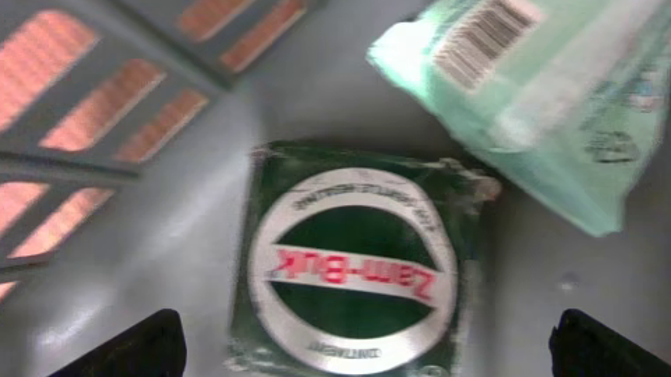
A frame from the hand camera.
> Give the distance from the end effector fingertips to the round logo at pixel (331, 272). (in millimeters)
Approximately 30 millimeters.
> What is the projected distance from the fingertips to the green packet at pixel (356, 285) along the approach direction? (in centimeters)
Approximately 2.6 centimeters.
